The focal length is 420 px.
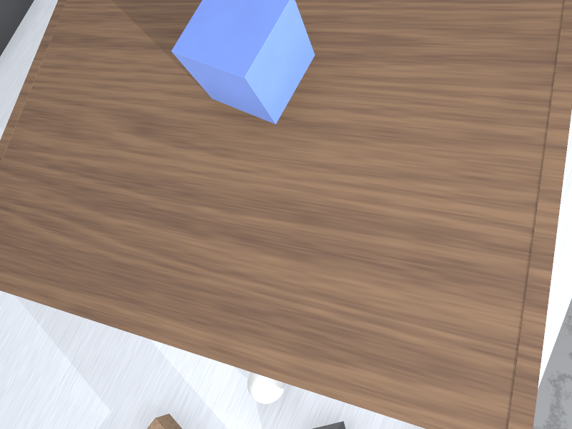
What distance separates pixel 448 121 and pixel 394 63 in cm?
5.2

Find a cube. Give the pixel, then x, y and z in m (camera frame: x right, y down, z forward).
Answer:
(247, 53), at (-0.021, -0.088, 0.231)

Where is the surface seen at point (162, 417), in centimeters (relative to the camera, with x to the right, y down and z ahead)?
(-14.8, 24.5, 51.1)

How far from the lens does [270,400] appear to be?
0.467 metres

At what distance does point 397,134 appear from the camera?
0.251 m

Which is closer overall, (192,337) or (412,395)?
(412,395)

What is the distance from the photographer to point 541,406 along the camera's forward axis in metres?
1.182

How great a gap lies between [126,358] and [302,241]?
0.425 meters

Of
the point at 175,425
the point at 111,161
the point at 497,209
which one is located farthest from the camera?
the point at 175,425

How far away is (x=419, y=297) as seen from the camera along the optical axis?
0.223 meters

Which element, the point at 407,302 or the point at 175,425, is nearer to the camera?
the point at 407,302

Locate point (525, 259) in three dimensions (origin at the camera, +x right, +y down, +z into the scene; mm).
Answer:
(120, 23, 214)

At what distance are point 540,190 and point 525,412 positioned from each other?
0.109m

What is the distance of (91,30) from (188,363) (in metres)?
0.392

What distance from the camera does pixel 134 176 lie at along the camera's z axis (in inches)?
11.74

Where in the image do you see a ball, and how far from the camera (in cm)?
[264, 388], 46.3 cm

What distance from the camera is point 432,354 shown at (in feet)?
0.703

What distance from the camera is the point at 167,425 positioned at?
0.505 meters

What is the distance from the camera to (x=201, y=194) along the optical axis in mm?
278
